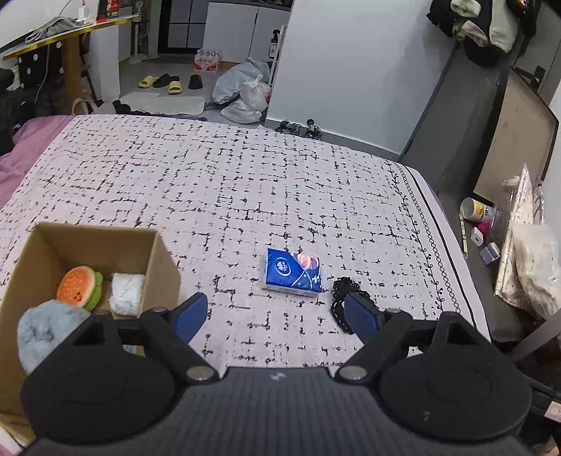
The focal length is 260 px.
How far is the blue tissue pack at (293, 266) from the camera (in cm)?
33.0
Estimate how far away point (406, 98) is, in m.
1.24
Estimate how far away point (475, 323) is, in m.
0.32
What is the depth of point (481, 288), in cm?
41.2
